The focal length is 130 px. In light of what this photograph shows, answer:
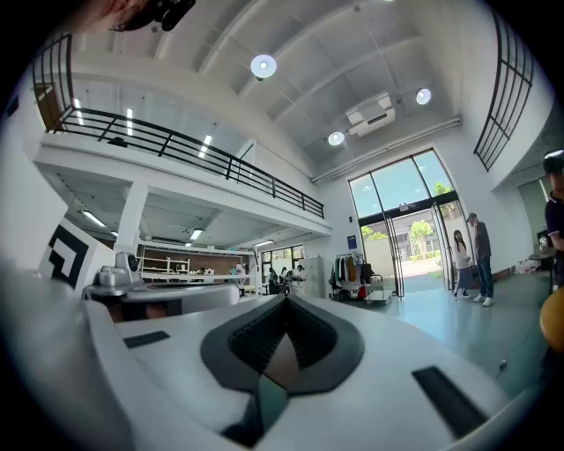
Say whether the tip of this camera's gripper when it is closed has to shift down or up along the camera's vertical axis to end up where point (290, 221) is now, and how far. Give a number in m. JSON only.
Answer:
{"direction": "up", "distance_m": 0.240}

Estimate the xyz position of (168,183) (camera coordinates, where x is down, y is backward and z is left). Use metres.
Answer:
(-0.671, -1.529, 1.715)

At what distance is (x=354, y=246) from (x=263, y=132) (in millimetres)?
4726

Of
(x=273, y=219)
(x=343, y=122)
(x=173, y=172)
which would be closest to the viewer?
(x=173, y=172)

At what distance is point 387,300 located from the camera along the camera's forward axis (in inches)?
106.65

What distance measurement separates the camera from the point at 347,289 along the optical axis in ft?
12.46

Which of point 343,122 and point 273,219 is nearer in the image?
point 273,219

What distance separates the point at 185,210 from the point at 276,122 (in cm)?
385.0

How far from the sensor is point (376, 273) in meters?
3.67

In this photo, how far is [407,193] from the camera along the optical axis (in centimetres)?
331.4

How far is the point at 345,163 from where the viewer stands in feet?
14.06

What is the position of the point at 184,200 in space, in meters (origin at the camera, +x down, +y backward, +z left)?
(-0.459, -1.794, 1.602)

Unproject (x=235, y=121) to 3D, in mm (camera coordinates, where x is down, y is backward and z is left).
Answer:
(-3067, -3066, 1423)

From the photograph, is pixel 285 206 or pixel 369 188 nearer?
pixel 285 206

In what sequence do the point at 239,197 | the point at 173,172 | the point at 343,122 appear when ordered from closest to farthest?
the point at 173,172, the point at 239,197, the point at 343,122

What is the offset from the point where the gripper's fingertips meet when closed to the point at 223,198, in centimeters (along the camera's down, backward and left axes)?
(-57.6, -201.5, 105.5)

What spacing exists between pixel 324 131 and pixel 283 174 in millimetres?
2280

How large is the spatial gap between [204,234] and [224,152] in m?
2.95

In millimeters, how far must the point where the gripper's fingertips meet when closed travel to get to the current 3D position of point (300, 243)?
5600

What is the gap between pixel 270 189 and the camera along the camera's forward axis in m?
3.42

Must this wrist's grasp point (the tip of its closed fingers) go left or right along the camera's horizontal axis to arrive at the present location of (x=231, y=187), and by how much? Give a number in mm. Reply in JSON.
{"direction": "left", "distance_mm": 953}

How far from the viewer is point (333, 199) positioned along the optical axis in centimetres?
495.7

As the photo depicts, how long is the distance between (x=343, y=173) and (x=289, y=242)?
3658 millimetres

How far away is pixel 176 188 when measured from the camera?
1600 mm

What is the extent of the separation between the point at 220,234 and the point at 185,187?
297.8 centimetres

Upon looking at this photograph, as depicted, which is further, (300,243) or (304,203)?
(300,243)

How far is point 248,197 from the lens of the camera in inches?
97.08
